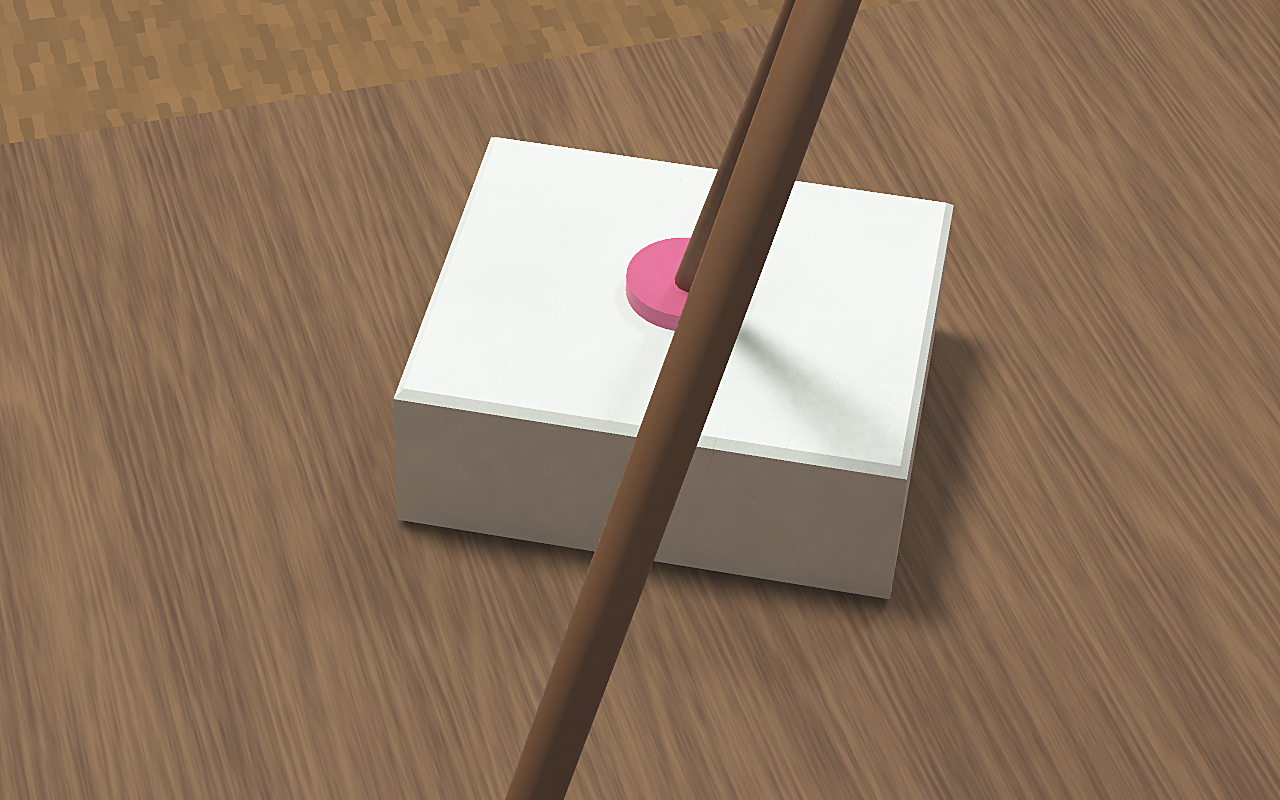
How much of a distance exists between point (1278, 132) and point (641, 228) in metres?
0.221

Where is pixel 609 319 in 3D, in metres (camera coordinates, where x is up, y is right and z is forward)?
(0.020, -0.007, 0.686)

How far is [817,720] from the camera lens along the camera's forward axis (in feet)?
2.145

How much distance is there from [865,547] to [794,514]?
0.063 feet

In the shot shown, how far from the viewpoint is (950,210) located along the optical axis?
0.724 meters

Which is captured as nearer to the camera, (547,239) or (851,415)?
(851,415)

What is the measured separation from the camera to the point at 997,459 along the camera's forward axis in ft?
2.361

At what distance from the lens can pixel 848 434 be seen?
0.660 m

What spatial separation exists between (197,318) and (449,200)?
8.3 centimetres

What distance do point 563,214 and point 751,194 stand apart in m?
0.364

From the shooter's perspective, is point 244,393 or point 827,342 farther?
point 244,393

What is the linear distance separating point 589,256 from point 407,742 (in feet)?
0.442

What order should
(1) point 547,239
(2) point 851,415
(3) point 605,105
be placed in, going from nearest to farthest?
(2) point 851,415 → (1) point 547,239 → (3) point 605,105

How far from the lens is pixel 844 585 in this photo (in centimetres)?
68.0

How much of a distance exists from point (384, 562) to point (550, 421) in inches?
2.32

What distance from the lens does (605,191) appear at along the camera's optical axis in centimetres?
72.2

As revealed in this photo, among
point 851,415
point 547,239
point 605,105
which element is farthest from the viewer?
point 605,105

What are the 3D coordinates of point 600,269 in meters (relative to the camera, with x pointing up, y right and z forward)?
(0.032, -0.010, 0.700)

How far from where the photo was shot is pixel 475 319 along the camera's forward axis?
0.684 m

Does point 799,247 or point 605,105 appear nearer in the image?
point 799,247

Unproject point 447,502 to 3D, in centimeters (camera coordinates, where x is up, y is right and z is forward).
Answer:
(-2.5, -4.7, 68.6)

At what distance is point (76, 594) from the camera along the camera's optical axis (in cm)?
67.4

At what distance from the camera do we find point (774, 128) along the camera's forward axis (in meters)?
0.351
